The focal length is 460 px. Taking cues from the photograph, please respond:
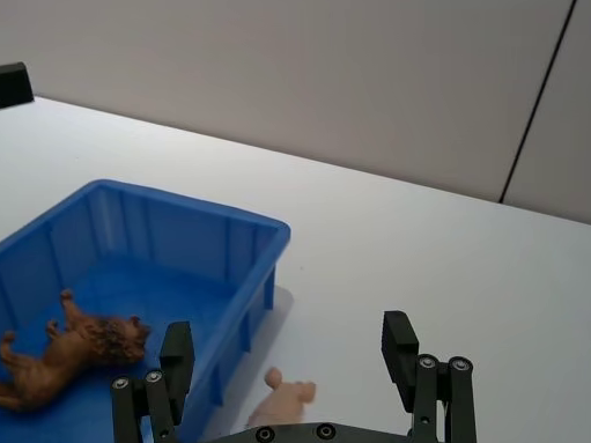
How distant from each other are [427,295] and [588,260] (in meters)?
0.19

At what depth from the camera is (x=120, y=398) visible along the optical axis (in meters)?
0.13

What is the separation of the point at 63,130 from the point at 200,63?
218 mm

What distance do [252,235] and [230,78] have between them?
315 millimetres

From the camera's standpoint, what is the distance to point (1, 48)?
2.265ft

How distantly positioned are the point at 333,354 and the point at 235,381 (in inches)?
2.95

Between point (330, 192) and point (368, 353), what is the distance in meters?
0.23

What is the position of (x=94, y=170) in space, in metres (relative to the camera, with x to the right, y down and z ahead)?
(-0.244, -0.062, 0.540)

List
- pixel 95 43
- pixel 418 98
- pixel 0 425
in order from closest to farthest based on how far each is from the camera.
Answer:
pixel 0 425, pixel 418 98, pixel 95 43

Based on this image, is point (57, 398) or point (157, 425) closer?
point (157, 425)

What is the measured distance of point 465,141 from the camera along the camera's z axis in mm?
528

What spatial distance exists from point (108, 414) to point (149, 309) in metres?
0.09

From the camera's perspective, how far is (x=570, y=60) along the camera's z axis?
1.475ft

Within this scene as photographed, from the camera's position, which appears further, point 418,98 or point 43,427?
point 418,98

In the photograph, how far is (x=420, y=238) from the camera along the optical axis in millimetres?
470

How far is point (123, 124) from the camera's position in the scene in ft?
2.13

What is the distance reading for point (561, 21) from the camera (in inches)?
17.19

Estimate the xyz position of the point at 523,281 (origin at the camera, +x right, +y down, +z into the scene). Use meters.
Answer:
(0.208, 0.055, 0.425)

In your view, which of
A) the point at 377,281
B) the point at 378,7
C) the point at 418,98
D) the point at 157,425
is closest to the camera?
the point at 157,425

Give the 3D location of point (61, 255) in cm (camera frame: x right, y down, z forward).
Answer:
(-18.1, 2.6, 34.5)

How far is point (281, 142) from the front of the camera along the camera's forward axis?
61.5 centimetres

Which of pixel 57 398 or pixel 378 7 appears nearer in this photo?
pixel 57 398

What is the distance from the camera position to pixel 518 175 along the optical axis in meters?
0.53
